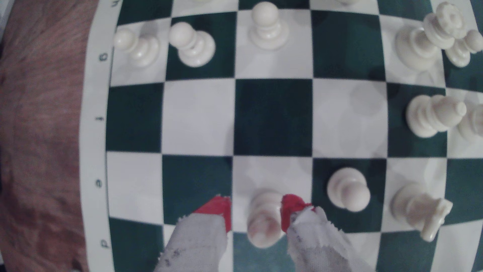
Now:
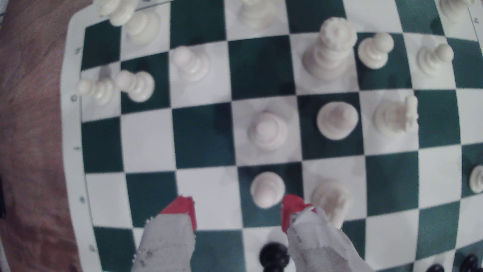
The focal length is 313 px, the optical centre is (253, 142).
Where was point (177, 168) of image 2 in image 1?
[235, 153]
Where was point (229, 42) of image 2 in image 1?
[312, 11]
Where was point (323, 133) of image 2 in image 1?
[412, 129]
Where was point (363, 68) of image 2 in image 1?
[449, 64]
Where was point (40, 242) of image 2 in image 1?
[38, 229]
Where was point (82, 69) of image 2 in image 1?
[119, 24]
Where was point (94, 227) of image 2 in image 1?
[110, 218]
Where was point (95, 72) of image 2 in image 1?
[136, 28]
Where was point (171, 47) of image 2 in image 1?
[240, 8]
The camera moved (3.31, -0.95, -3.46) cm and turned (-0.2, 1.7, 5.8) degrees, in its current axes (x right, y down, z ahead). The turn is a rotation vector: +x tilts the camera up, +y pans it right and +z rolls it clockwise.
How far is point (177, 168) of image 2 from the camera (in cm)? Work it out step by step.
Match in image 1: (235, 153)
Lens distortion: small
With the camera's turn undone = (235, 153) rotated by (0.2, -1.7, -5.8) degrees = (227, 154)
Parallax in x = 227 − 177 = 50 px
Pixels from centre = 227 − 253 = -26 px
Depth = (focal length × move right − pixels from centre × move ahead) ÷ parallax = (313 × 3.31 − (-26) × (-3.46)) ÷ 50 = (1036.03 − 89.96) ÷ 50 = 946.07 ÷ 50 = 18.9 cm
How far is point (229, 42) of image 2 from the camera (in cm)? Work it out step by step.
Match in image 1: (312, 11)
Lens distortion: too large to triangulate
Depth by eye ≈ 17.8 cm
